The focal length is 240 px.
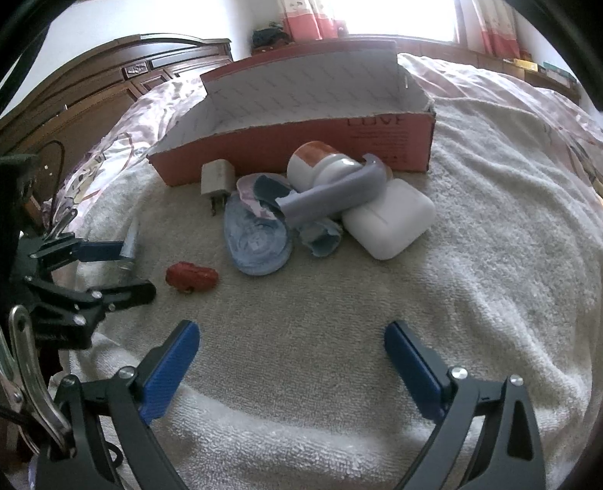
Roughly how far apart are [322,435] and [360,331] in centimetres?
5.6

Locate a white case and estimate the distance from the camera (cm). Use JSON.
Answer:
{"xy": [390, 221], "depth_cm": 12.4}

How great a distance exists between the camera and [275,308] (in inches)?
5.07

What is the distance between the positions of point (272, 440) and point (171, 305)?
0.376 ft

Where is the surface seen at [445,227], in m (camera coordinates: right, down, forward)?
(0.096, -0.012, 0.135)

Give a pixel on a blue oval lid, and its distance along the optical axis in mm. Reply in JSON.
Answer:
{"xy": [257, 244], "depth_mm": 142}

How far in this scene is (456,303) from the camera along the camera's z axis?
106mm

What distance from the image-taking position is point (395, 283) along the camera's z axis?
12.2 centimetres

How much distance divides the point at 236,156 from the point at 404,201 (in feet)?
0.47

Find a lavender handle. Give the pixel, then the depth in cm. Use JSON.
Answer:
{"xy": [334, 196], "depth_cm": 12.6}

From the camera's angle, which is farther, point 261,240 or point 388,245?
point 261,240

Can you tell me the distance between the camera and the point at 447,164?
0.556ft

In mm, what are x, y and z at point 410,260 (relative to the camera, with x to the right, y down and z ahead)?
(64, 9, 128)

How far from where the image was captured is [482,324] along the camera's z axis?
0.09m

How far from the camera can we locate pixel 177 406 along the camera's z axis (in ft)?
0.28

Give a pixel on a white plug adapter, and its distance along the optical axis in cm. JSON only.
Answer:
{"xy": [217, 179], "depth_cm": 17.9}

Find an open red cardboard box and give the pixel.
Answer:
(300,142)

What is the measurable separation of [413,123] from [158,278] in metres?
0.23

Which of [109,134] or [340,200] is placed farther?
[109,134]

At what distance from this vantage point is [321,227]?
0.13 m

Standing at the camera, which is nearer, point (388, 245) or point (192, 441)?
point (192, 441)

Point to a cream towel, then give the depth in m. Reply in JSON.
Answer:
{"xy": [473, 263], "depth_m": 0.116}

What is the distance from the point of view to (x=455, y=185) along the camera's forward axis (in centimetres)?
15.5
